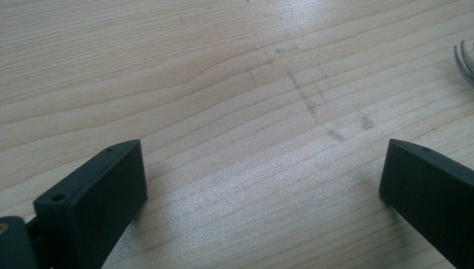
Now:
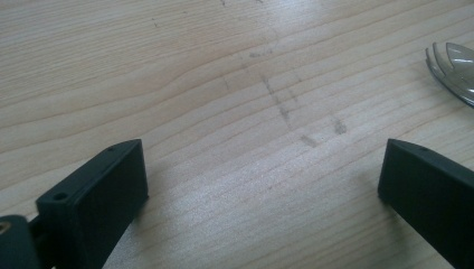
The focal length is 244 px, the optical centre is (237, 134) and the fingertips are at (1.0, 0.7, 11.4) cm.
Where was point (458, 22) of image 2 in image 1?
out of view
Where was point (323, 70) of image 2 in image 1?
[349, 66]
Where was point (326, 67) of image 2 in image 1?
[352, 64]
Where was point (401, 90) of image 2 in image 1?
[428, 87]
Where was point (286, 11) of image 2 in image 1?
[310, 8]
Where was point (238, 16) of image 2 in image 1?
[263, 12]
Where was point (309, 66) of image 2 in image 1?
[334, 63]
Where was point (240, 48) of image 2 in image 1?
[266, 44]
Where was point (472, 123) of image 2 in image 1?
out of view
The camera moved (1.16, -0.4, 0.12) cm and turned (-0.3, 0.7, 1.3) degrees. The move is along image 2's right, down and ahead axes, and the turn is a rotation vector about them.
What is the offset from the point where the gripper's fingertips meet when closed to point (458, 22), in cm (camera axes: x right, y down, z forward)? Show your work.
In image 1: out of view, so can't triangulate
Estimated depth ≈ 14.3 cm
Right of the camera ≈ 13.1 cm
Down from the camera ≈ -6.6 cm
Offset = (right, down, depth) − fingertips = (13.1, -6.6, 14.3) − (1.0, 0.7, 11.4) = (12.1, -7.3, 2.9) cm
Would closing now pinch that exact spot? no
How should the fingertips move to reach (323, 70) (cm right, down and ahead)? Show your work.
In image 1: (349, 66)
Lens distortion: small
With the camera's turn undone = (349, 66) rotated by (0.3, -0.7, -1.3) degrees = (344, 63)
Disparity in x = 344 − 323 = 21 px
Pixels from centre = 344 − 237 = 107 px
Depth = (focal length × move right − pixels from centre × move ahead) ÷ disparity = (244 × 1.16 − 107 × 0.12) ÷ 21 = (283.04 − 12.84) ÷ 21 = 270.2 ÷ 21 = 12.9 cm
Right of the camera = (x − centre x) × depth ÷ focal length = (323 − 237) × 12.9 ÷ 244 = 4.5 cm
Down from the camera = (y − centre y) × depth ÷ focal length = (70 − 134) × 12.9 ÷ 244 = -3.4 cm
Offset = (right, down, depth) − fingertips = (4.5, -3.4, 12.9) − (1.0, 0.7, 11.4) = (3.5, -4.1, 1.5) cm
Would closing now pinch that exact spot? no
